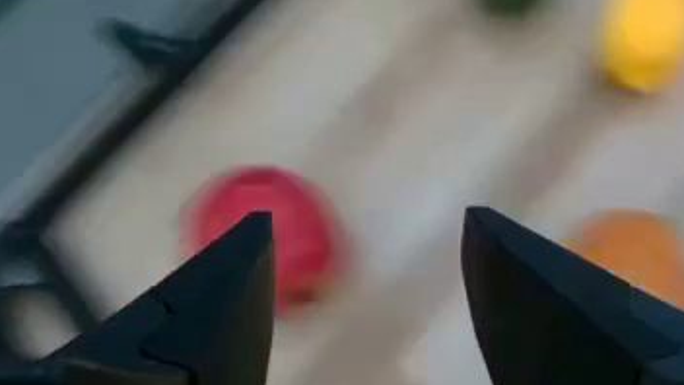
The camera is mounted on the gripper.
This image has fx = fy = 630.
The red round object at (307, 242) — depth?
Around 12.3 inches.
